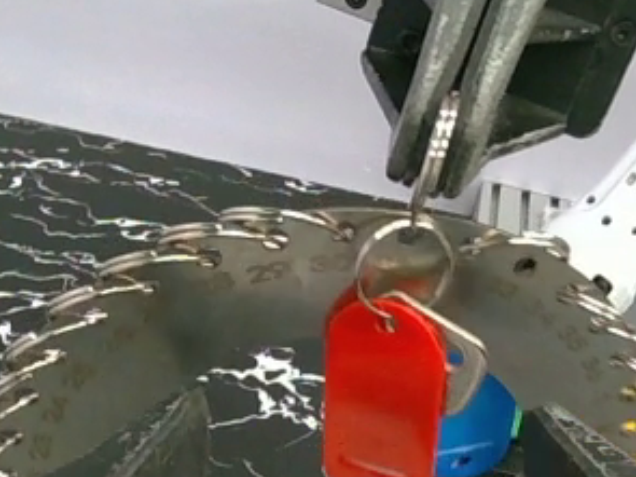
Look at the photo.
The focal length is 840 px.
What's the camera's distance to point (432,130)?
0.146 m
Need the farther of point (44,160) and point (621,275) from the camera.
point (44,160)
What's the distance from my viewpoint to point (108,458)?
0.110 m
